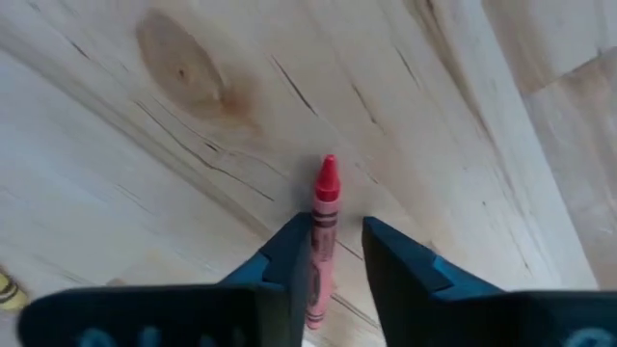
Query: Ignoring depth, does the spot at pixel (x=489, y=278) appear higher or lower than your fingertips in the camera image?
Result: Lower.
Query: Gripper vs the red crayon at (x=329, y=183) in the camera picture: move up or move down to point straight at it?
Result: Up.
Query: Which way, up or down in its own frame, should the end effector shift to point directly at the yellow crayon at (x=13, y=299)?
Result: Down.
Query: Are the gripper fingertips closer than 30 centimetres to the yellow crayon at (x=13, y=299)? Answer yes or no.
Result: Yes.
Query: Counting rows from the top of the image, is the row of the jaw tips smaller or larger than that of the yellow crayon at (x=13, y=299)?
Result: Smaller.
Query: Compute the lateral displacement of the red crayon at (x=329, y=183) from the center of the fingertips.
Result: Left by 0.6 centimetres.
